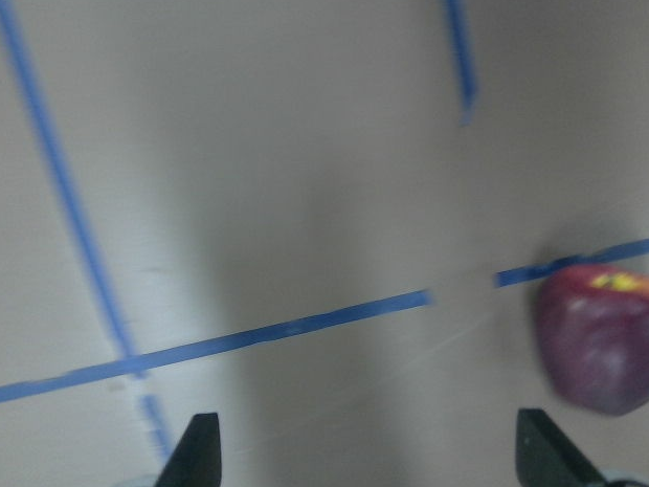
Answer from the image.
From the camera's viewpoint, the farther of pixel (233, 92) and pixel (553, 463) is pixel (233, 92).
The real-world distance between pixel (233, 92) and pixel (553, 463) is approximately 24.0 cm.
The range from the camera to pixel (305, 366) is 31.3 cm.
